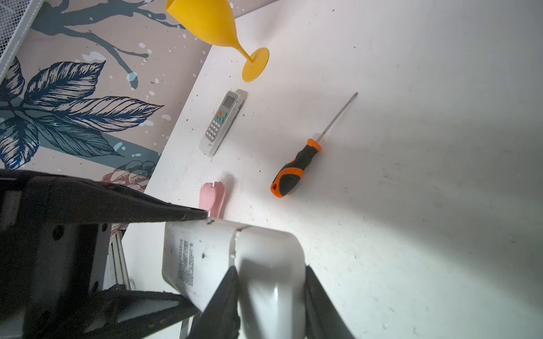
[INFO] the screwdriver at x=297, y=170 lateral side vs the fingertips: right
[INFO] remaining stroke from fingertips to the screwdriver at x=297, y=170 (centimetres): 14.1
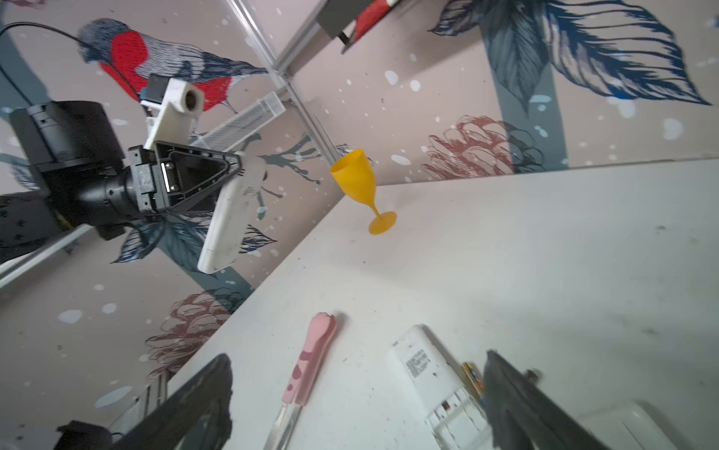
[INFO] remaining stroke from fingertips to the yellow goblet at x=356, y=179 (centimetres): 42.7
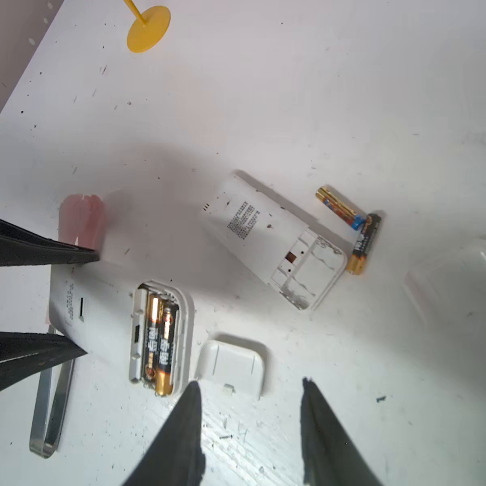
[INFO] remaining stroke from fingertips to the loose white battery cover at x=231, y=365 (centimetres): 8.8
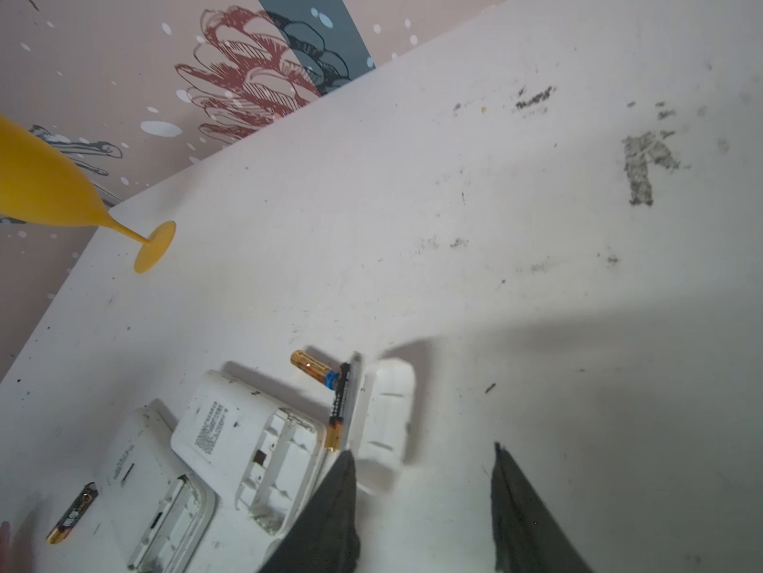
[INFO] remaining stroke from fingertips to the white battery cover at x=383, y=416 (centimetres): 6.2
